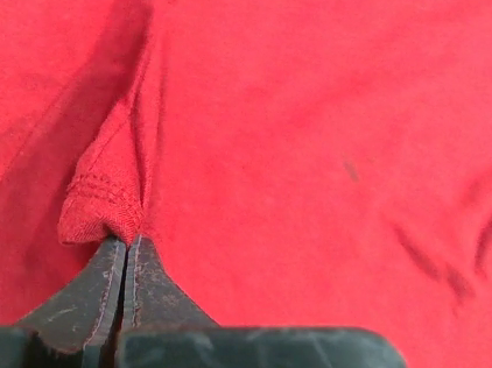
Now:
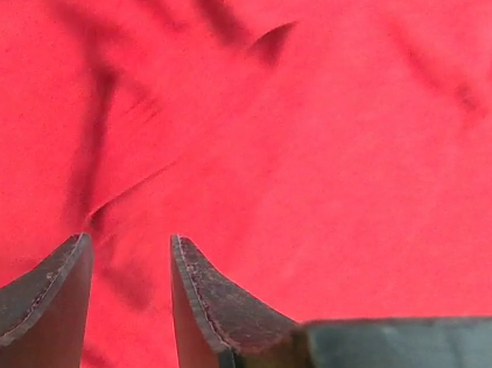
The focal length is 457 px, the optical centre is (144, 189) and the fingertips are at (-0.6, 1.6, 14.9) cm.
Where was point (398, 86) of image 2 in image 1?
[402, 276]
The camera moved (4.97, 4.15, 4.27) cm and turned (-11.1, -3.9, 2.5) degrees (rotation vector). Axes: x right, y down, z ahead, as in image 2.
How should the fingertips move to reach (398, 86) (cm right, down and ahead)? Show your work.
Match in image 1: (402, 276)
Lens distortion: small
With the camera's turn undone = (402, 276) rotated by (11.1, 3.9, -2.5) degrees = (442, 176)
Disparity in y = 176 − 86 = 90 px
Pixels from centre = 176 − 189 = -13 px
Depth = (focal length × move down − pixels from centre × move ahead) ÷ disparity = (457 × 4.15 − (-13) × 4.27) ÷ 90 = (1896.55 − (-55.51)) ÷ 90 = 1952.06 ÷ 90 = 21.7 cm
Right of the camera ≈ 12.2 cm
Down from the camera ≈ -4.9 cm
From the fingertips = (right, down, depth) − fingertips = (12.2, -4.9, 21.7) − (-0.6, 1.6, 14.9) = (12.8, -6.5, 6.8) cm
Between the fingers? no
